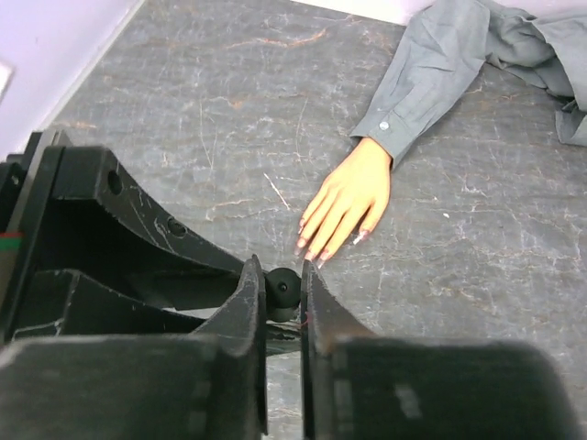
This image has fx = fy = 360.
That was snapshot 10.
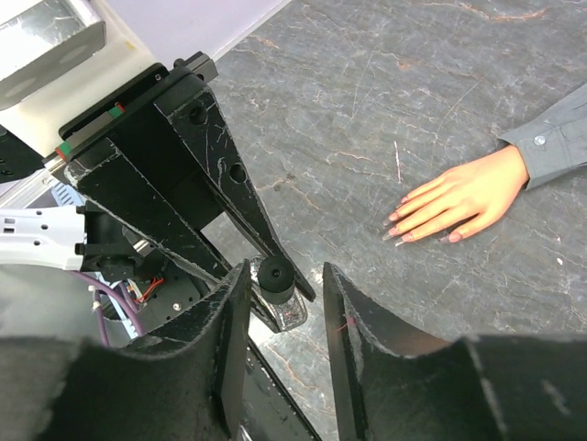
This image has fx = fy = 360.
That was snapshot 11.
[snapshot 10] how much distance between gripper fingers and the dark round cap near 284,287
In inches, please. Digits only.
0.4
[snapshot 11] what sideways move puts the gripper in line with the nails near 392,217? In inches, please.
right 5.4
